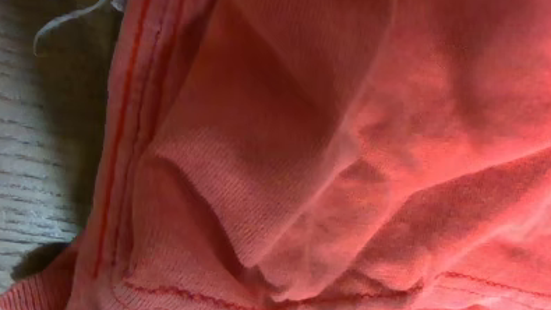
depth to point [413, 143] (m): 0.12
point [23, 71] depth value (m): 0.12
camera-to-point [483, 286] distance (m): 0.14
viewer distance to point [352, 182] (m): 0.12
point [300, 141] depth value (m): 0.11
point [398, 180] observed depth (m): 0.12
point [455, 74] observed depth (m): 0.12
